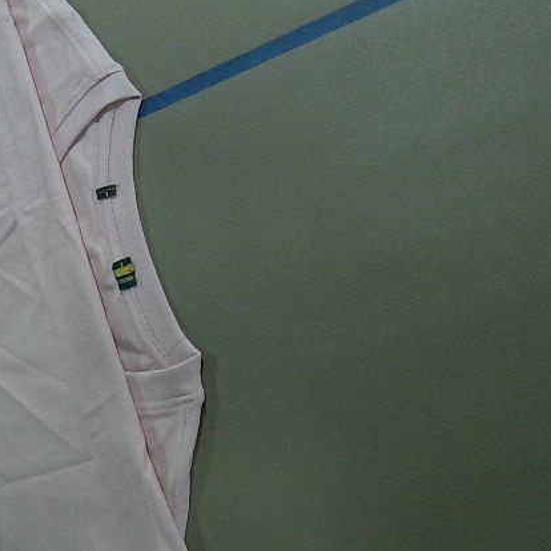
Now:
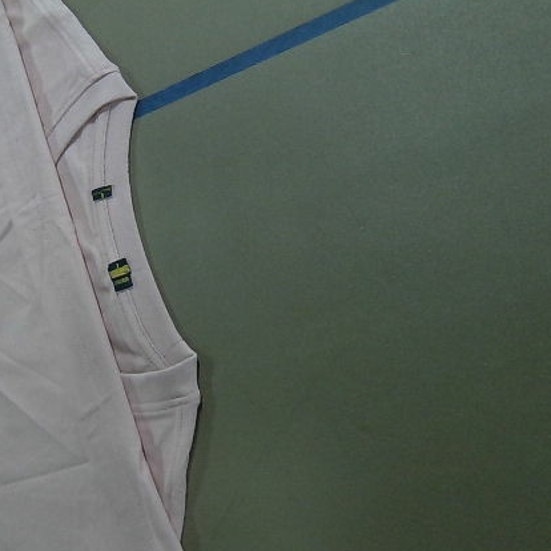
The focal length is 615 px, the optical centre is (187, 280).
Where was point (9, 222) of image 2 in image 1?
[14, 221]
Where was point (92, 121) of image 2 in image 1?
[96, 120]
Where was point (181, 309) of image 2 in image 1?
[185, 308]
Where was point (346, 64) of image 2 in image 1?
[350, 64]
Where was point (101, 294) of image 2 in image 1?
[106, 293]
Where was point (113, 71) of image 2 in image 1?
[118, 70]
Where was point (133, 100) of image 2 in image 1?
[137, 99]
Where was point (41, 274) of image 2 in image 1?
[46, 273]
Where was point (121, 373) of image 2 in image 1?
[126, 371]
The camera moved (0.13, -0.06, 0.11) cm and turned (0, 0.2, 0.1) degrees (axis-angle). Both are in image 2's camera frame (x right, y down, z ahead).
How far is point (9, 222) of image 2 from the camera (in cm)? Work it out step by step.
In image 1: (14, 221)
Lens distortion: small
Without the rotation = (14, 221) rotated by (0, -0.2, -0.1) degrees = (12, 221)
Disparity in x = 12 - 9 = 3 px, too small to triangulate
Depth ≈ 37.9 cm
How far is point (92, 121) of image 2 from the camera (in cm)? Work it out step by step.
In image 1: (96, 120)
Lens distortion: small
Without the rotation = (96, 120) rotated by (0, -0.2, -0.1) degrees = (94, 120)
Disparity in x = 94 - 92 = 2 px, too small to triangulate
Depth ≈ 36.4 cm
